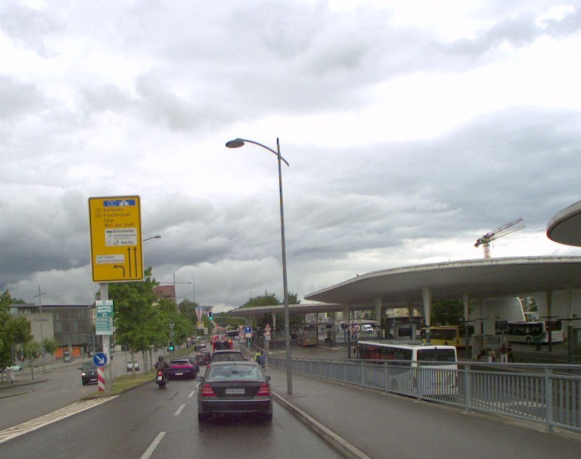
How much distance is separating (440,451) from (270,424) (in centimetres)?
485

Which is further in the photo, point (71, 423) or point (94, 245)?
point (94, 245)

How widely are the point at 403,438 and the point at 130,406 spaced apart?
32.6 ft

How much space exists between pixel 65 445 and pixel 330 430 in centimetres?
468

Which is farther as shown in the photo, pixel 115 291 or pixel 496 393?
pixel 115 291

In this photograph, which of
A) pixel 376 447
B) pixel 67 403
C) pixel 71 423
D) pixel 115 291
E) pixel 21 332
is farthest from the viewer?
pixel 21 332

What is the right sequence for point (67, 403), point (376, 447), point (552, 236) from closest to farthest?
1. point (376, 447)
2. point (67, 403)
3. point (552, 236)

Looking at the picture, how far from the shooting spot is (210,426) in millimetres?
10249

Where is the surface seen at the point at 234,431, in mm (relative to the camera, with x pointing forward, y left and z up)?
(9727, 1122, -3933)

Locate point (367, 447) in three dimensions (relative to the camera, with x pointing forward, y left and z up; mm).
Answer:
(7041, -1076, -3006)

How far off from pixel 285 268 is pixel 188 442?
9881mm

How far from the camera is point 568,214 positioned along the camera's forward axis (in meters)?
17.1

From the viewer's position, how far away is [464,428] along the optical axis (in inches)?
325

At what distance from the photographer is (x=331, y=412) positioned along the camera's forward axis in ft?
36.6

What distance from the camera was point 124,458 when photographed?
6.88m

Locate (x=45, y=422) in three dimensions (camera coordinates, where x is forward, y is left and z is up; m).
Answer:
(10.73, 5.69, -4.32)

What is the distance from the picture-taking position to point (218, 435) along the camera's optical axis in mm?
9091

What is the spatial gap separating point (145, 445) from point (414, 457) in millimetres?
4337

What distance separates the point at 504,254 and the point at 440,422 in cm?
2451

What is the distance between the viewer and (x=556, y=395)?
7820mm

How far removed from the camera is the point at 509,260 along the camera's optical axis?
31.3 meters

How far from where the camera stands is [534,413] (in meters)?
8.31

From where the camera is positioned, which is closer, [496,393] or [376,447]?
[376,447]
